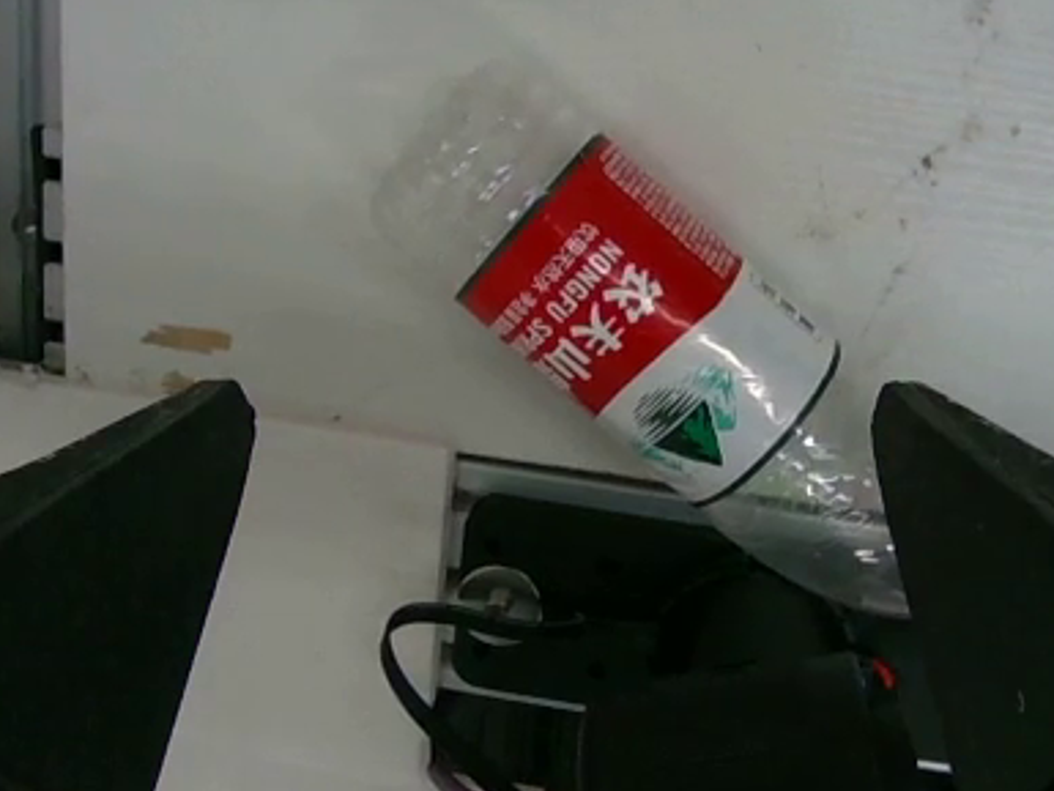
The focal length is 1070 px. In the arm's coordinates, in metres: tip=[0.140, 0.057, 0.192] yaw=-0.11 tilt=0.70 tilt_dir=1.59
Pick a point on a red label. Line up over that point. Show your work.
Red label: pixel (606, 272)
Spot straight below the gripper: (652, 250)
Gap right in the picture ≈ -0.011 m
Gap up in the picture ≈ -0.005 m
Picture right, in the arm's axes = (cos(yaw), sin(yaw)) = (cos(-0.11), sin(-0.11)) = (0.994, -0.110)
Picture up, in the arm's axes = (-sin(yaw), cos(yaw)) = (0.110, 0.994)
Move = gap right × picture right + gap up × picture up = -0.011 × (0.994, -0.110) + (-0.005) × (0.110, 0.994) = (-0.011, -0.004) m
New position = tip + move = (0.140, 0.057) + (-0.011, -0.004) = (0.129, 0.053) m
Distance to move = √((-0.011)² + (-0.004)²) = 0.012 m
Lined up before moving (within 0.02 m)? 0.012 < 0.02, so yes
